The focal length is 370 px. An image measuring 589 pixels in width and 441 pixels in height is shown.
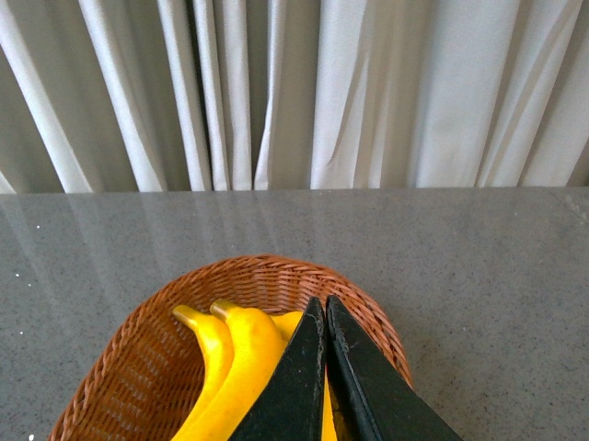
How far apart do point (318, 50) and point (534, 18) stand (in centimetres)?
28.0

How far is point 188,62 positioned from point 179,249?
0.894 feet

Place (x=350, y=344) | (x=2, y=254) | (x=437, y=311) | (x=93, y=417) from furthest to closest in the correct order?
1. (x=2, y=254)
2. (x=437, y=311)
3. (x=93, y=417)
4. (x=350, y=344)

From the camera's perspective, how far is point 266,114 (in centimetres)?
56.4

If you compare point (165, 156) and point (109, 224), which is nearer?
point (109, 224)

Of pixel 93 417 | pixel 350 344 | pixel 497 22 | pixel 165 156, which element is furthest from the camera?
pixel 165 156

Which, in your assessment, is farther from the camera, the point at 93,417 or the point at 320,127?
the point at 320,127

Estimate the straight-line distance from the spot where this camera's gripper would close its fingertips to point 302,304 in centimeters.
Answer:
28.0

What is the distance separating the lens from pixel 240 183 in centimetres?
63.7

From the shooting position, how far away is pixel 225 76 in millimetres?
534

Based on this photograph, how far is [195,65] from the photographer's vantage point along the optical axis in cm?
54.4

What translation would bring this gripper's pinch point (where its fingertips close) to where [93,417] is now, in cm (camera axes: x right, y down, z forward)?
(-15.0, 11.5, 15.7)

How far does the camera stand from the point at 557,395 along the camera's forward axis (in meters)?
0.315

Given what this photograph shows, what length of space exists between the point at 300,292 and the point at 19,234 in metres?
0.457

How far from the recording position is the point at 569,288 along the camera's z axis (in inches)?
16.56

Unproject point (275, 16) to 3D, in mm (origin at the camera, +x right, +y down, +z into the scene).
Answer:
(-25, -273, 475)

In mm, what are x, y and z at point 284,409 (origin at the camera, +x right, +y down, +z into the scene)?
(-2, 31, 61)

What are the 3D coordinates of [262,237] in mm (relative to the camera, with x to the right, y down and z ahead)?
(-45, 18, 524)

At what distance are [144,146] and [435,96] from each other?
1.537 ft

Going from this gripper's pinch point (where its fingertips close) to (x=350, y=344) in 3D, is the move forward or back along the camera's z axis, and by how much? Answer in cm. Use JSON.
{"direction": "back", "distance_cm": 2.3}

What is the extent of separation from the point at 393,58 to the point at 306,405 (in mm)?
545

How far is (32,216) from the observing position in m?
0.589

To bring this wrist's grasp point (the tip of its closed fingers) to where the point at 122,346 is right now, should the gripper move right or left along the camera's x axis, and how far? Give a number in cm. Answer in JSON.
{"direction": "left", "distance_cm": 14.8}

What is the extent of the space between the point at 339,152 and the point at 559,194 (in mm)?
374

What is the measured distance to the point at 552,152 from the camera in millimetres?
587

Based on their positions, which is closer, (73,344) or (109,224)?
(73,344)

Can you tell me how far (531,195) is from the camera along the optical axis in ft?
1.986
